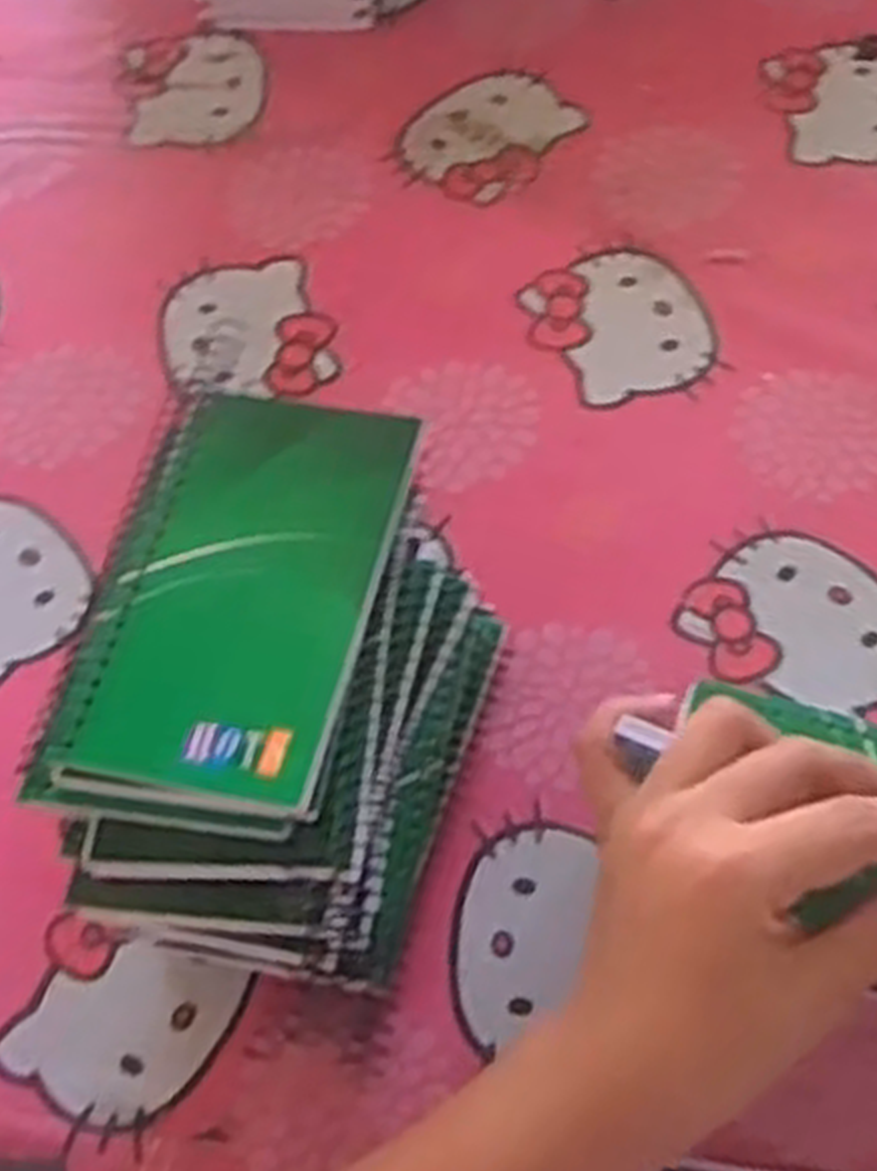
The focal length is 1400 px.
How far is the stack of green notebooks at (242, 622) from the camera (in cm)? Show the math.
Edges: (357, 409), (176, 953)
Real size ≈ 18.9 cm
Apparent size = sqrt((357 - 176)^2 + (953 - 409)^2) = 573 px
Depth = focal length * real size / apparent size = 1400 * 18.9 / 573 = 46.2 cm
